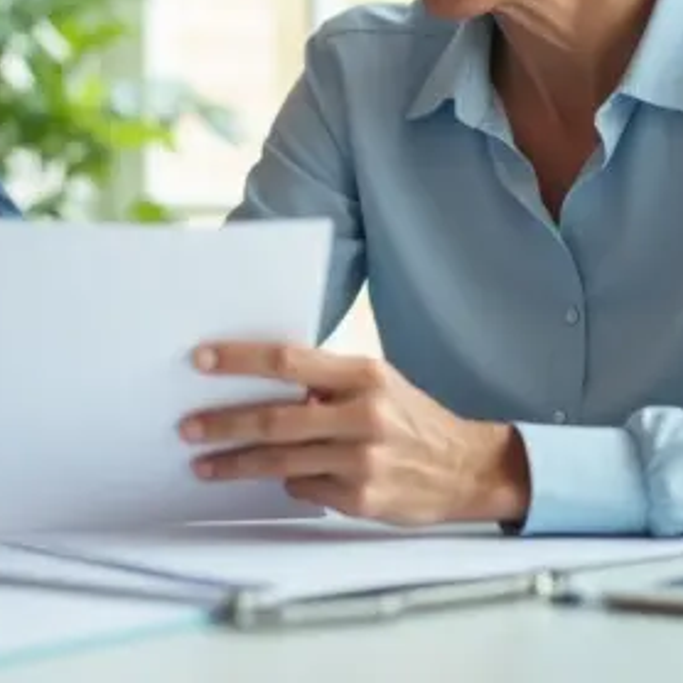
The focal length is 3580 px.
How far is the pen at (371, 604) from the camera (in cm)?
129.0
